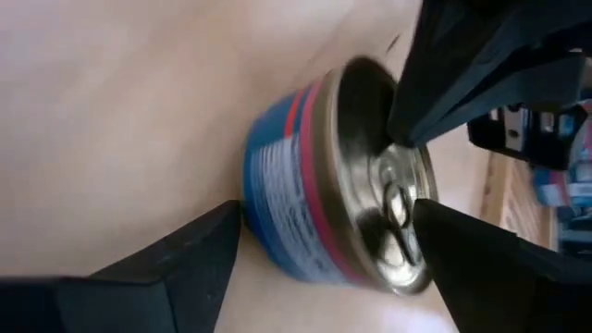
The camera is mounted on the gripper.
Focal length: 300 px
Q: Across and up/down, how far is the can near (334, 181) from where the TCP is pointing? Reply in plain English.
A: Needs 0.0cm right and 2.2cm up to point at the can near (334, 181).
